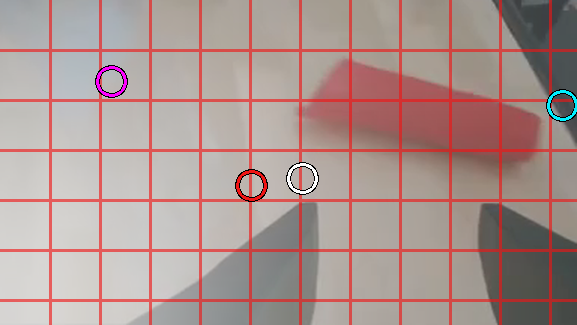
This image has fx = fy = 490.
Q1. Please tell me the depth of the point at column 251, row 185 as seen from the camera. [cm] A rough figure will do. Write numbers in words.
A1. Thirty-three centimetres

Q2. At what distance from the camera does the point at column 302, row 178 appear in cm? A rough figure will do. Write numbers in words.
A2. Thirty-three centimetres

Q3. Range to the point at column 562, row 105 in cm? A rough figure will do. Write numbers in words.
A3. Thirty-seven centimetres

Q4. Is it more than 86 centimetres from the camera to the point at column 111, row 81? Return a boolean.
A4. False

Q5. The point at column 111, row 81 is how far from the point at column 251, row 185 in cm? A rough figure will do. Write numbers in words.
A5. Thirteen centimetres

